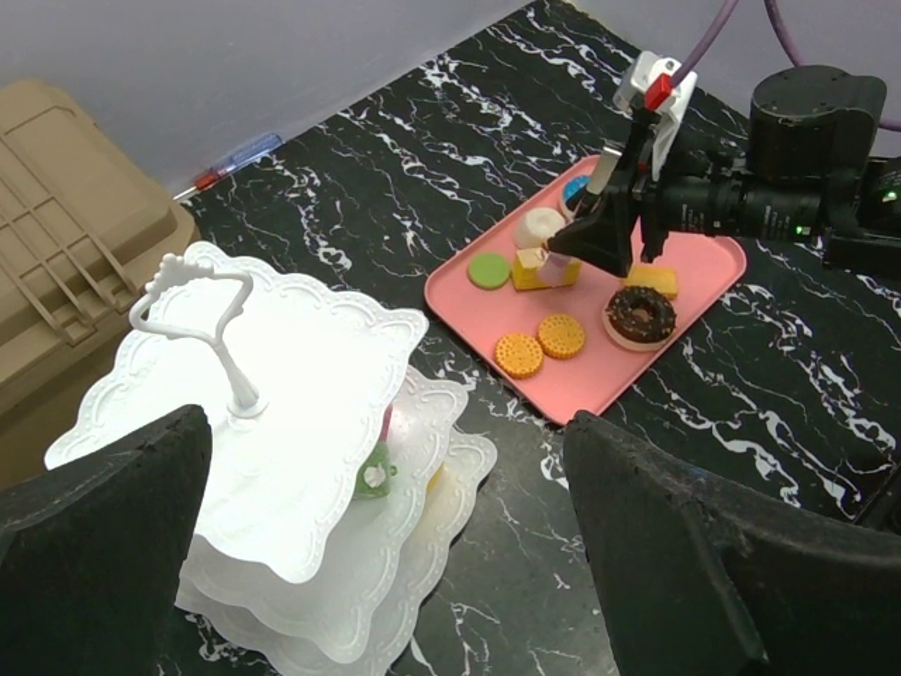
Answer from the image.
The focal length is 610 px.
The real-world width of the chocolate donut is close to 0.064 meters.
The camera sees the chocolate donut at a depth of 0.608 meters.
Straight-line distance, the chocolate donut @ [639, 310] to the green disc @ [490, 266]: 0.157 meters.
